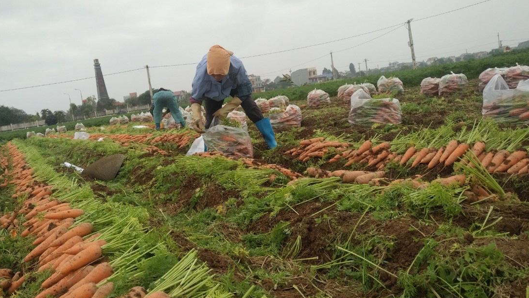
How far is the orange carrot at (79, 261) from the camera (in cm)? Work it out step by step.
Edge pixels: (58, 271), (101, 247)
True span ~ 39.6 cm
Span in pixels = sqrt((101 - 58)**2 + (271 - 247)**2) = 49 px
Focal length ~ 330 px
Depth = focal length * true span / span in pixels = 330 * 39.6 / 49 = 266.7 cm
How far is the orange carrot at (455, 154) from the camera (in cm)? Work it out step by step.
Edge pixels: (445, 165), (467, 143)
True span ~ 35.6 cm
Span in pixels = sqrt((467 - 445)**2 + (165 - 143)**2) = 31 px
Depth = focal length * true span / span in pixels = 330 * 35.6 / 31 = 379.0 cm
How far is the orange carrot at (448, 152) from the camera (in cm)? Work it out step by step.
Edge pixels: (456, 140), (439, 161)
True span ~ 32.0 cm
Span in pixels = sqrt((456 - 439)**2 + (161 - 140)**2) = 27 px
Depth = focal length * true span / span in pixels = 330 * 32.0 / 27 = 391.1 cm
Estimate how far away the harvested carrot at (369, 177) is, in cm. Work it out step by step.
Edge pixels: (355, 182), (384, 172)
True span ~ 33.1 cm
Span in pixels = sqrt((384 - 355)**2 + (182 - 172)**2) = 31 px
Depth = focal length * true span / span in pixels = 330 * 33.1 / 31 = 352.4 cm
